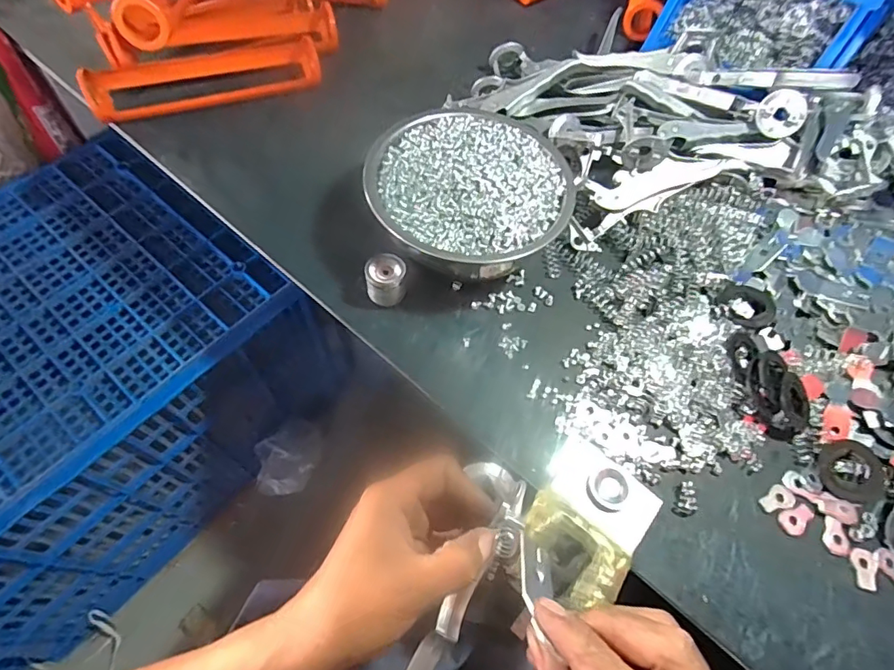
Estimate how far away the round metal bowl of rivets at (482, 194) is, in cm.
47.6
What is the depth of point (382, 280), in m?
0.435
